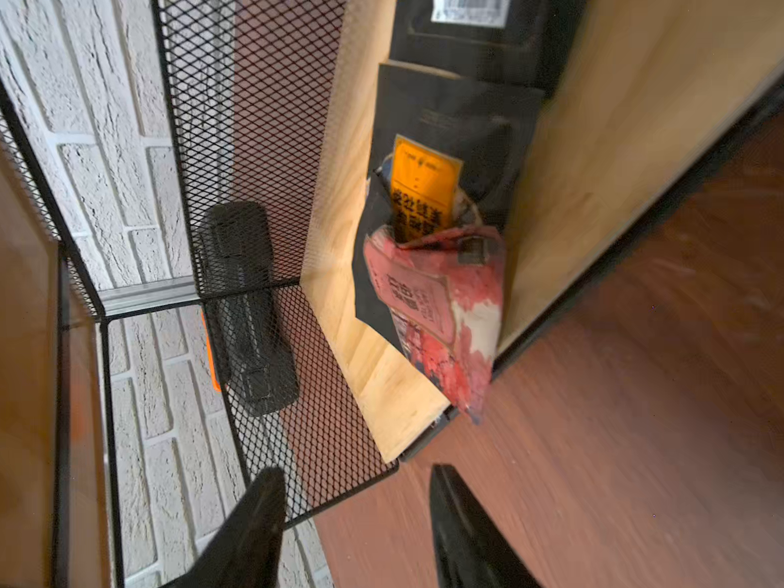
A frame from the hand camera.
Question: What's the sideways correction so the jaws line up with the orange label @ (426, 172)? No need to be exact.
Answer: Right: 2 cm.

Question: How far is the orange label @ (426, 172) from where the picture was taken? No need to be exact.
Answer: 13 cm.

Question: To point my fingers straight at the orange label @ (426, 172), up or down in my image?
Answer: Up.

